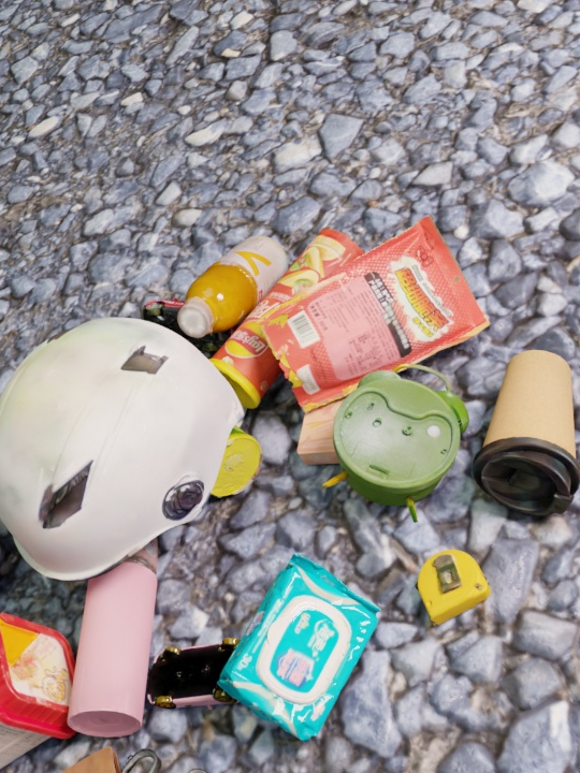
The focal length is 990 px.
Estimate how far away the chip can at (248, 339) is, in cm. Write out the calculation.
Edges: (352, 241), (232, 384)
True size across the line of sight ≈ 20.3 cm
Size in pixels = sqrt((352 - 232)^2 + (384 - 241)^2) = 187 px
Distance from the camera = focal length * true size / size in pixels = 990 * 20.3 / 187 = 107.5 cm
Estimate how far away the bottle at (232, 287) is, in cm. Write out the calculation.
Edges: (184, 334), (277, 241)
True size across the line of sight ≈ 14.6 cm
Size in pixels = sqrt((277 - 184)^2 + (334 - 241)^2) = 132 px
Distance from the camera = focal length * true size / size in pixels = 990 * 14.6 / 132 = 109.5 cm
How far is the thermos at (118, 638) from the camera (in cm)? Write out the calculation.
Edges: (132, 555), (110, 737)
True size across the line of sight ≈ 17.2 cm
Size in pixels = sqrt((132 - 110)^2 + (737 - 555)^2) = 183 px
Distance from the camera = focal length * true size / size in pixels = 990 * 17.2 / 183 = 93.0 cm
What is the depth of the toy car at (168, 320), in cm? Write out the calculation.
Edges: (145, 302), (221, 346)
True size across the line of sight ≈ 10.2 cm
Size in pixels = sqrt((221 - 145)^2 + (346 - 302)^2) = 88 px
Distance from the camera = focal length * true size / size in pixels = 990 * 10.2 / 88 = 114.8 cm
